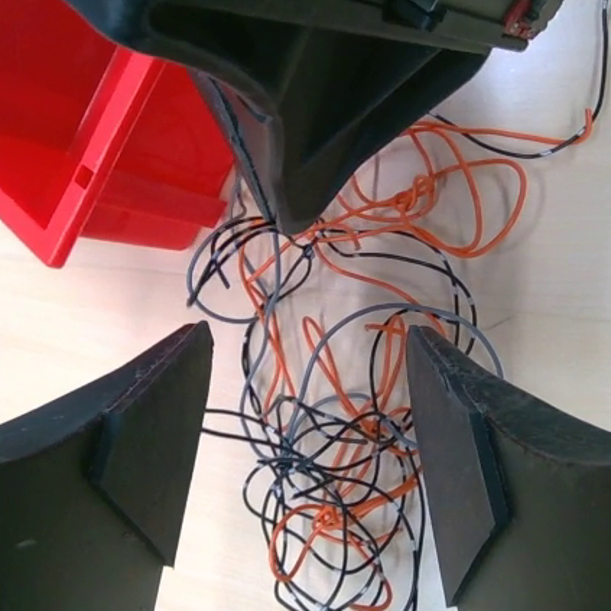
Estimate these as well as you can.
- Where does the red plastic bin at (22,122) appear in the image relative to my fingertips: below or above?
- Above
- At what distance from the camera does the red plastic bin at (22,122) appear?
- 27.3 centimetres
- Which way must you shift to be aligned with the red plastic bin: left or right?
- Left
